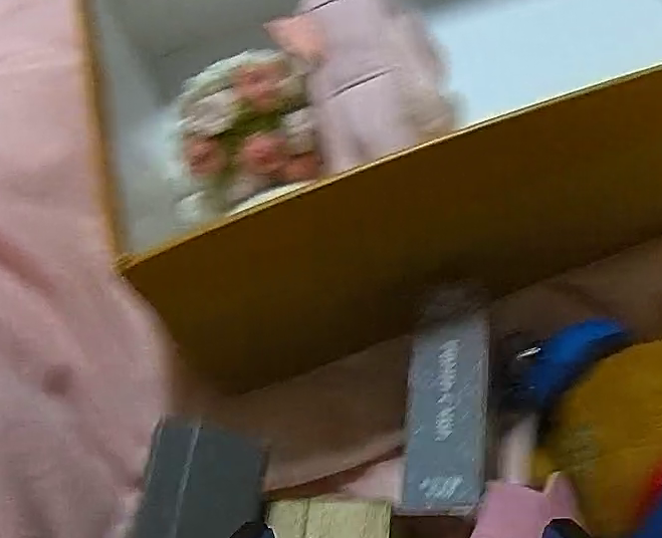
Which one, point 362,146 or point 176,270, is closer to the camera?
point 176,270

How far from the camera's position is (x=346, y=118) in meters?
0.266

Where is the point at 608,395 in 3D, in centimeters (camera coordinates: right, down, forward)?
(8.9, 4.0, 22.6)

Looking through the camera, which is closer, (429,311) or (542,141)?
(542,141)

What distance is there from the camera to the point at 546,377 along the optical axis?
24.3 cm

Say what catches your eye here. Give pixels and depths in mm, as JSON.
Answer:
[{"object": "stuffed duck toy", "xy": [660, 434], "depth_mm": 209}, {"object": "flower bouquet", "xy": [248, 132], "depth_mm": 279}, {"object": "dark grey box", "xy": [198, 494], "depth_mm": 198}, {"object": "open yellow box", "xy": [509, 213], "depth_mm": 244}]

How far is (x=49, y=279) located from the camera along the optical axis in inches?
10.54

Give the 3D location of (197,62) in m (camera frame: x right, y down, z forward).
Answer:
(-0.075, -0.115, 0.400)

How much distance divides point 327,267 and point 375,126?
0.182 feet

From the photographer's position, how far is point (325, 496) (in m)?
0.270

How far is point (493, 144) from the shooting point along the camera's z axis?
21.1 centimetres

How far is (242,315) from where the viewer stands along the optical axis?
249 mm

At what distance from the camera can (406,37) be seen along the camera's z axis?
28.2cm

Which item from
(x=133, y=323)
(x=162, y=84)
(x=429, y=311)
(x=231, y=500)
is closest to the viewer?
(x=231, y=500)

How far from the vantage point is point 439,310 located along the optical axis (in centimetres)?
25.2

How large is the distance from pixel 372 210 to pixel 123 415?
126 millimetres

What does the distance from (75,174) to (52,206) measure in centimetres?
2.0

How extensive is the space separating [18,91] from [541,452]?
0.867 feet
